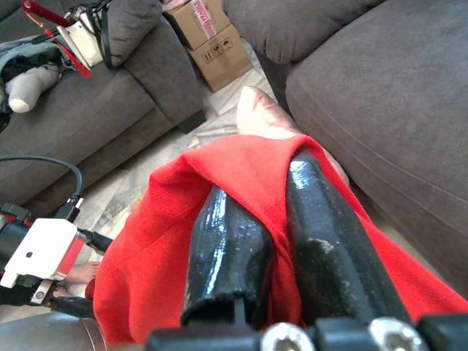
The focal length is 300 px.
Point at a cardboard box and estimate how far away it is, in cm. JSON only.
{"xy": [221, 58], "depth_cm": 139.8}
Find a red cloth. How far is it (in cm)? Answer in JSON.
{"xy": [142, 276], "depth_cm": 11.6}
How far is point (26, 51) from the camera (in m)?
1.171
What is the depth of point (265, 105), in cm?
77.6
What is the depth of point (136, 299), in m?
0.125
